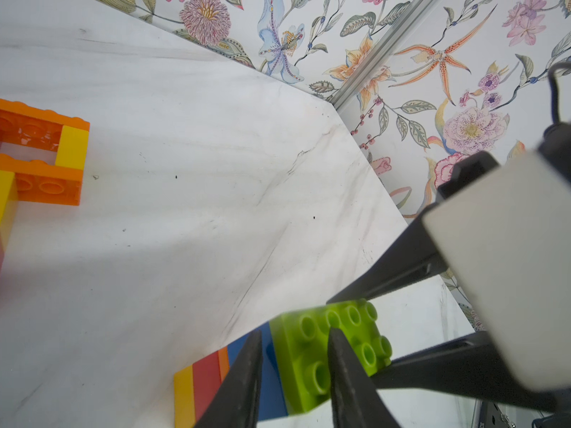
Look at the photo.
> Determine the lateral and vertical displacement of the end effector required to align it with the green brick at (300, 329) in the gripper frame.
right: 2 millimetres and up: 9 millimetres
